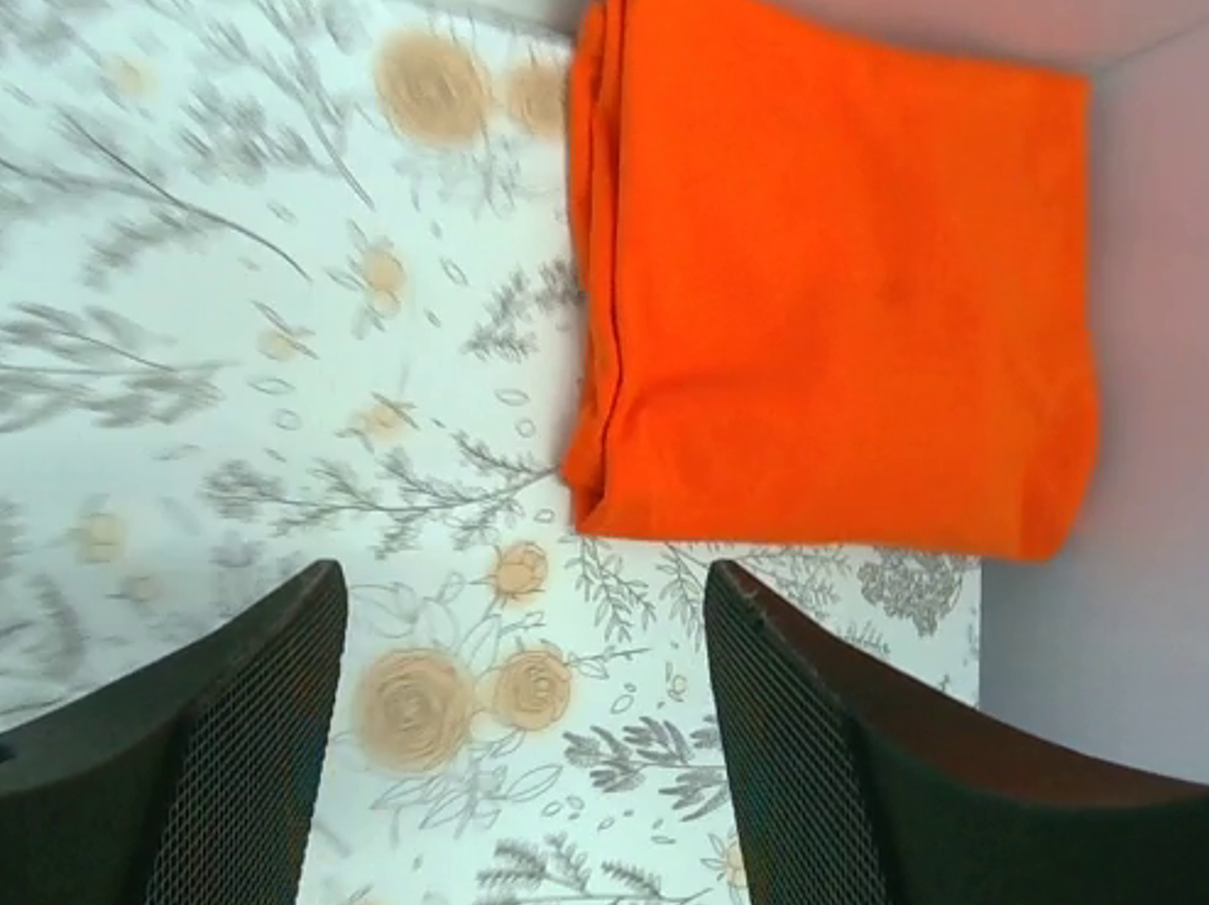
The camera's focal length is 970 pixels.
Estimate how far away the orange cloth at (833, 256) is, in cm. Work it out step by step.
True size ≈ 19.5 cm
Edges: (828, 540), (837, 31)
Size in the image = √((837 - 828)² + (540 - 31)²) = 509 px
Depth = focal length × true size / size in the image = 970 × 19.5 / 509 = 37.2 cm
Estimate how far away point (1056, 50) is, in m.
0.399
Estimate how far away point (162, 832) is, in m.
0.076
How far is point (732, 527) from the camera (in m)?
0.331
